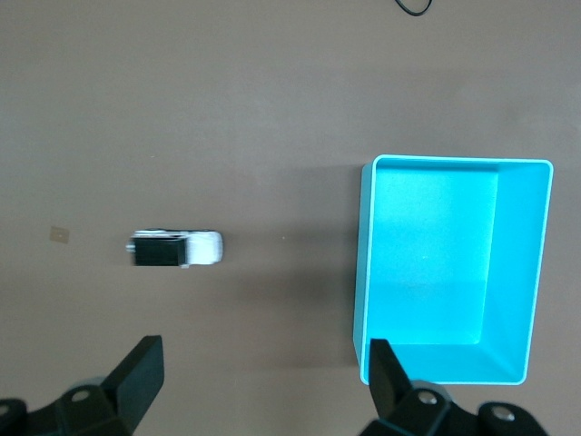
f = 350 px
Query: Moving sideways, through which edge could the jeep toy at (176,248) leave the frame after the shorter trip: right or left?
Result: left
Query: From which side should air be blown at the jeep toy at (176,248) to move it toward the photo's middle, right or left?
Result: left
